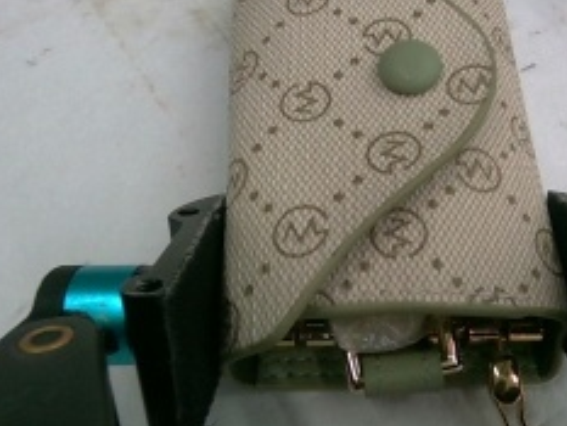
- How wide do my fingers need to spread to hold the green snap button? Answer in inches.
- 0.4 inches
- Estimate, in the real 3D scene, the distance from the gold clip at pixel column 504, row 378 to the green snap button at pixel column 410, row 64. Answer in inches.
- 2.1 inches
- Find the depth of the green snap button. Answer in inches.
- 3.5 inches
